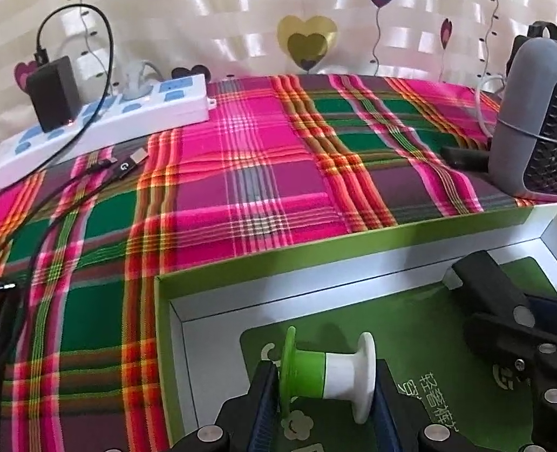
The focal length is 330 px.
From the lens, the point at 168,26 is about 30.9 cm away.
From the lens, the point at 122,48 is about 31.1 cm away.
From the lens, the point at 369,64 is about 38.9 cm away.
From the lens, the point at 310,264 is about 14.1 cm away.
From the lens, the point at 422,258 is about 15.9 cm away.
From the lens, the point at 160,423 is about 11.2 cm away.
